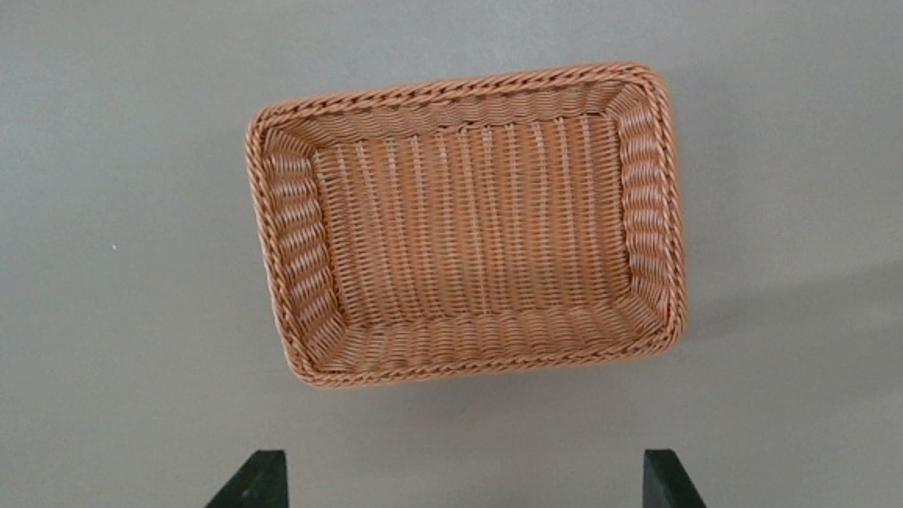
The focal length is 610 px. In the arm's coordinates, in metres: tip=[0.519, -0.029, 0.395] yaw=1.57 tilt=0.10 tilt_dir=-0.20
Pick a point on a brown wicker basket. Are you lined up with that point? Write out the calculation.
Brown wicker basket: pixel (460, 227)
Where the gripper would land: (502, 221)
Offset right in the picture ≈ -0.039 m
Offset up in the picture ≈ -0.004 m
Picture right, in the arm's axes = (cos(yaw), sin(yaw)) = (cos(1.57), sin(1.57)) = (0.001, 1.000)
Picture up, in the arm's axes = (-sin(yaw), cos(yaw)) = (-1.000, 0.001)
Move = offset right × picture right + offset up × picture up = -0.039 × (0.001, 1.000) + (-0.004) × (-1.000, 0.001) = (0.004, -0.039) m
Goal = tip + move = (0.519, -0.029) + (0.004, -0.039) = (0.523, -0.068) m
Distance to move = √(0.004² + (-0.039)²) = 0.039 m
Lined up (within 0.02 m)? 0.039 ≥ 0.02, so no
